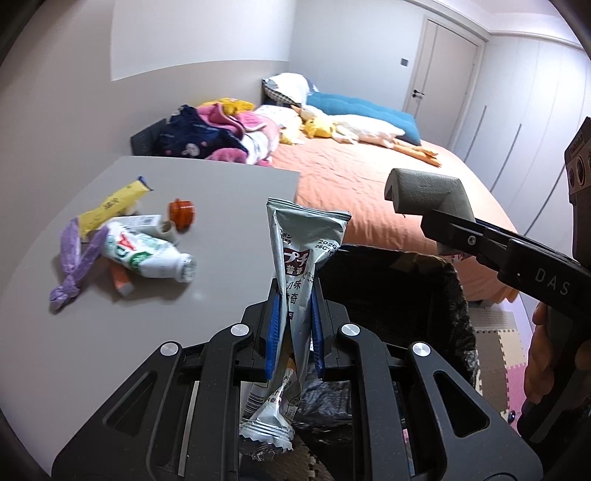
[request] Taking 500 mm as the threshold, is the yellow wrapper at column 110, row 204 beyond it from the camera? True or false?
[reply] False.
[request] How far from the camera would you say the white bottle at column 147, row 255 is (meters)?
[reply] 0.221
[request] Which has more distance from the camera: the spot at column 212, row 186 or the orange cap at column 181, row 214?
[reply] spot at column 212, row 186
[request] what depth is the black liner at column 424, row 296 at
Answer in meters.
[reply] 0.464
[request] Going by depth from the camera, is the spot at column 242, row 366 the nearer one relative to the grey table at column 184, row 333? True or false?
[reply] True.
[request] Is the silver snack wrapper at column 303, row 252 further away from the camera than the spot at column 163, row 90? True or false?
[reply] False.
